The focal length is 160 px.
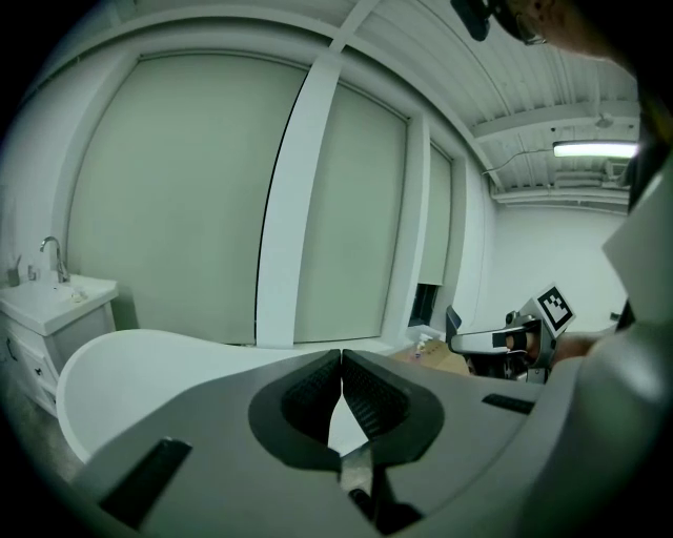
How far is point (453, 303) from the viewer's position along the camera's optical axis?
5.322 ft

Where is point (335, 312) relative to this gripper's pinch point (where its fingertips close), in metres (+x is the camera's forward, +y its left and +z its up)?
(1.075, 0.027, -0.279)

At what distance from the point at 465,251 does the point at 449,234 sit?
0.927 feet

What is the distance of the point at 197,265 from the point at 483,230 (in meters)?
3.21

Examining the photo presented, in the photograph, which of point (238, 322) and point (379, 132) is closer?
point (238, 322)

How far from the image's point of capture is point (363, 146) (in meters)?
1.08

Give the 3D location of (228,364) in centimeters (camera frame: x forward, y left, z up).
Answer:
(67.0, 58.3, -50.6)

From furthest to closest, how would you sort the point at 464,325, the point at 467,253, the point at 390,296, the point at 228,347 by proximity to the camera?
1. the point at 464,325
2. the point at 467,253
3. the point at 390,296
4. the point at 228,347

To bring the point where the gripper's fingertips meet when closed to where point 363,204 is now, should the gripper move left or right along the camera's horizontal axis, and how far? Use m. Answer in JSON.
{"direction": "right", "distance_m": 0.181}

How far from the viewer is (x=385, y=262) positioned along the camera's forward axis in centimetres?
132.5

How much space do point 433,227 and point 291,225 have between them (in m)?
1.51

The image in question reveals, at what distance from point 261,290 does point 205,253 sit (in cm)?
41.0

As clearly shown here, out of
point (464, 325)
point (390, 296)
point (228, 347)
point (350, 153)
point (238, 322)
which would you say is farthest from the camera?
point (464, 325)

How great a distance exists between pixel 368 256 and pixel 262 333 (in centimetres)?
91.8

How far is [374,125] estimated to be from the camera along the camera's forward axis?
3.570 feet

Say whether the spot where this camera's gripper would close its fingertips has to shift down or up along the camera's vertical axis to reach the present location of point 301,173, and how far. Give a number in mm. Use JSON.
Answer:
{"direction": "up", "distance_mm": 568}

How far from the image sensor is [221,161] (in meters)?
0.70

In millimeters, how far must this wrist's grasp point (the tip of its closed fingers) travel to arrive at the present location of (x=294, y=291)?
789

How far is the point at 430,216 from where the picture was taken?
1509mm

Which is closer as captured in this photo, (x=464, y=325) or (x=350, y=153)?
(x=350, y=153)

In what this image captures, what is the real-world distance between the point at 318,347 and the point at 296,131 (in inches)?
55.70

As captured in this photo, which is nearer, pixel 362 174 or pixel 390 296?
pixel 362 174

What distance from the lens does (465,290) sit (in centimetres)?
173.0

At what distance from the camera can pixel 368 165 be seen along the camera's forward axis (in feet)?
3.68

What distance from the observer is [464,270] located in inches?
64.60

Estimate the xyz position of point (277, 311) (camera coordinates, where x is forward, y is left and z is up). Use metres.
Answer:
(0.826, 0.338, -0.234)

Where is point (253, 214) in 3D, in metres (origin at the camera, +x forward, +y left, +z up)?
(0.840, 0.495, 0.320)
